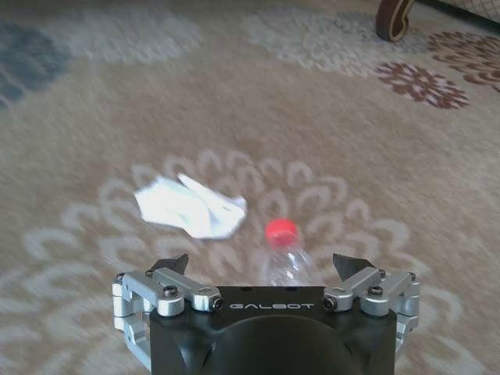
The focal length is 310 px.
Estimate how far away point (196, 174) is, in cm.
40.1
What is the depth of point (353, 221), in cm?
38.4
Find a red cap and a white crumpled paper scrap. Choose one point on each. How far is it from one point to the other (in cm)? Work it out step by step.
Red cap: pixel (281, 231), depth ~ 30.8 cm
White crumpled paper scrap: pixel (190, 207), depth ~ 33.4 cm
Gap across the image ~ 9.9 cm
Depth gap = 33.4 - 30.8 = 2.6 cm
Distance = sqrt(gap across the image**2 + depth gap**2) = sqrt(9.9**2 + 2.6**2) = 10.2 cm
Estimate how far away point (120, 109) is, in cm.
47.2
